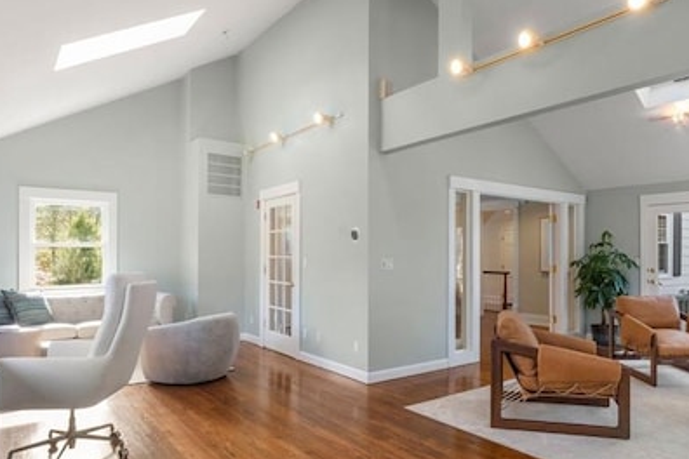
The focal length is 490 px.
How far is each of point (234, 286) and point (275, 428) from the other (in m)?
3.85

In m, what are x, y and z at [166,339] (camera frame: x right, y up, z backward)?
(-1.62, -1.03, -4.68)

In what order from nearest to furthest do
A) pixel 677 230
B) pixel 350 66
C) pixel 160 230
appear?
pixel 350 66
pixel 677 230
pixel 160 230

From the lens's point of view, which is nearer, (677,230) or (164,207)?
(677,230)

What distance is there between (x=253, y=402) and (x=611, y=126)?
5.11 metres

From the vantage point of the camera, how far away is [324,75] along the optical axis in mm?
5540

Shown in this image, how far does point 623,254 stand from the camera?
6.39 meters

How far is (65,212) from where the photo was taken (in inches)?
275

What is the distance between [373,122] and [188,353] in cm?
279

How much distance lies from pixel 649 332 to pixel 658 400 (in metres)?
0.76

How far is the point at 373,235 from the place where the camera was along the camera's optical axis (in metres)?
4.75

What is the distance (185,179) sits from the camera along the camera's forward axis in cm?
746

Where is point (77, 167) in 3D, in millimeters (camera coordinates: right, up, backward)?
(-3540, 814, -7018)

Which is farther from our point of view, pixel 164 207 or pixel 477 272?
pixel 164 207

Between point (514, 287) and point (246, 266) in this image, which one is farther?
point (514, 287)

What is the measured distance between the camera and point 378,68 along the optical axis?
4880 millimetres

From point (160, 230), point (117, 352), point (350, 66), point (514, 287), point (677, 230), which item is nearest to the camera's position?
point (117, 352)

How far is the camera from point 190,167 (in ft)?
23.7

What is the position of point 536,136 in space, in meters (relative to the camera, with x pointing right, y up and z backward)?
(2.61, 1.25, -6.41)

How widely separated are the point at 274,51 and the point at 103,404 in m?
4.55

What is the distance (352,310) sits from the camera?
4896 millimetres

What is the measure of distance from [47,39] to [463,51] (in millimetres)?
2950

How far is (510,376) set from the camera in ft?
14.2
